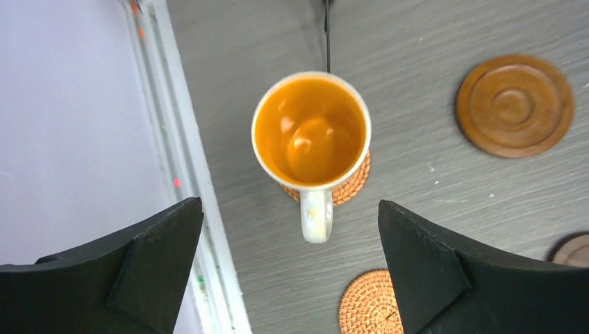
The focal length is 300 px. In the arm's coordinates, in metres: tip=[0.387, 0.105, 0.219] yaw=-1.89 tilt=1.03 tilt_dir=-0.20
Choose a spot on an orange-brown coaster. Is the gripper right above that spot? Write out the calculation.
Orange-brown coaster: at (369, 309)
Going straight down, the gripper lands at: (310, 207)
Gap right in the image ~ 0.047 m
Gap up in the image ~ -0.105 m
Image right, in the arm's axes = (cos(yaw), sin(yaw)) = (cos(-1.89), sin(-1.89)) = (-0.314, -0.949)
Image up, in the arm's axes = (-sin(yaw), cos(yaw)) = (0.949, -0.314)
Move = gap right * image right + gap up * image up = 0.047 * (-0.314, -0.949) + (-0.105) * (0.949, -0.314) = (-0.114, -0.012) m
New position = tip + move = (0.387, 0.105) + (-0.114, -0.012) = (0.273, 0.093) m
Distance to move = sqrt((-0.114)**2 + (-0.012)**2) = 0.115 m
Lined up (within 0.02 m)? 0.115 >= 0.02, so no
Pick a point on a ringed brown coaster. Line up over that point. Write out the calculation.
Ringed brown coaster: at (514, 99)
Going straight down, the gripper lands at: (310, 207)
Gap right in the image ~ 0.202 m
Gap up in the image ~ 0.114 m
Image right, in the arm's axes = (cos(yaw), sin(yaw)) = (cos(-1.89), sin(-1.89)) = (-0.314, -0.949)
Image up, in the arm's axes = (-sin(yaw), cos(yaw)) = (0.949, -0.314)
Move = gap right * image right + gap up * image up = 0.202 * (-0.314, -0.949) + 0.114 * (0.949, -0.314) = (0.045, -0.227) m
New position = tip + move = (0.387, 0.105) + (0.045, -0.227) = (0.432, -0.122) m
Distance to move = sqrt(0.045**2 + (-0.227)**2) = 0.231 m
Lined up to begin with (within 0.02 m)? 0.231 >= 0.02, so no
